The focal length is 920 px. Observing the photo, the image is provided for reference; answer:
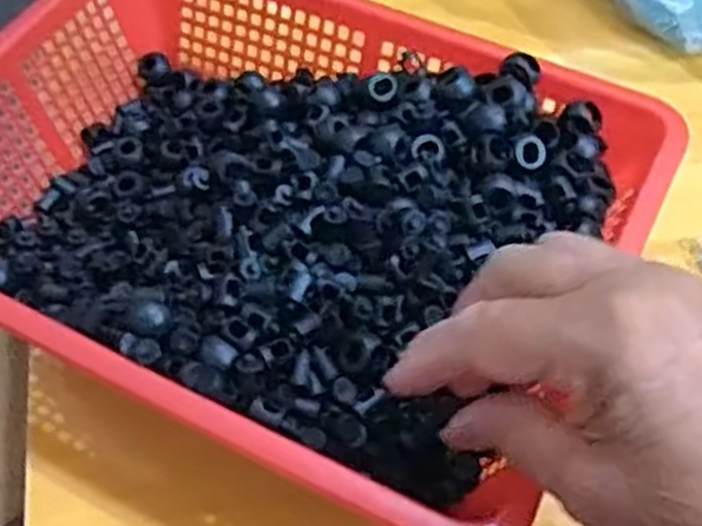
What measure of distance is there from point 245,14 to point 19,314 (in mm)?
211

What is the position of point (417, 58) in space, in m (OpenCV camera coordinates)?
(0.031, -0.098, 0.438)

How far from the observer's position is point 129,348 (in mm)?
325

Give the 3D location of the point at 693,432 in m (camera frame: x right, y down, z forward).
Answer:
(0.086, 0.042, 0.237)

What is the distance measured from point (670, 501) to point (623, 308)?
0.050 m

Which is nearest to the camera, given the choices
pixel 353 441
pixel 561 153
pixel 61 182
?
pixel 353 441

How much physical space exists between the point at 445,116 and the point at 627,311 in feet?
0.577

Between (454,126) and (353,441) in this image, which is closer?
(353,441)

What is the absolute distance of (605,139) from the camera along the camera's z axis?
413 millimetres

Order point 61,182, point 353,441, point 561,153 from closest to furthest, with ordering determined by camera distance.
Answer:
point 353,441, point 561,153, point 61,182

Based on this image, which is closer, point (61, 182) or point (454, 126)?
point (454, 126)

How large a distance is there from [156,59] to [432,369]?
27.3cm

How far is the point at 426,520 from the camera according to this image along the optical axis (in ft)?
0.969

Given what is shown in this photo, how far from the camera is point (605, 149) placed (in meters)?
0.414

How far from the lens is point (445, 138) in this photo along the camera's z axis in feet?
1.307

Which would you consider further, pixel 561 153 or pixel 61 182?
pixel 61 182

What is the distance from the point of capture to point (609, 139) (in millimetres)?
413

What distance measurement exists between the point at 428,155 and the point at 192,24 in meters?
0.173

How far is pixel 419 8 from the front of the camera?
549mm

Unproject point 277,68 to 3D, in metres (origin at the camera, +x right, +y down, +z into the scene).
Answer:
(-0.038, -0.101, 0.475)

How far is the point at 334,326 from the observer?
348 millimetres

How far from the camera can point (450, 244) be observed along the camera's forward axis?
0.375 m

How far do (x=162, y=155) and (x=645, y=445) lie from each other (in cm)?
28.4
